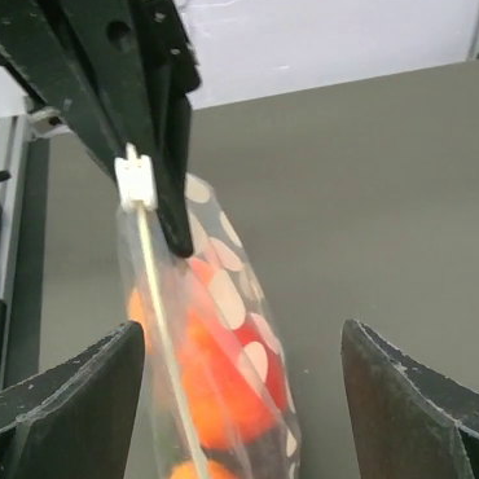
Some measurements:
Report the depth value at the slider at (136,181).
15.0 cm

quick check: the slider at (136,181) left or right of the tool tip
left

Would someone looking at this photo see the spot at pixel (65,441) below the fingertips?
yes

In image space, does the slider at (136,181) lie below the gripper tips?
no

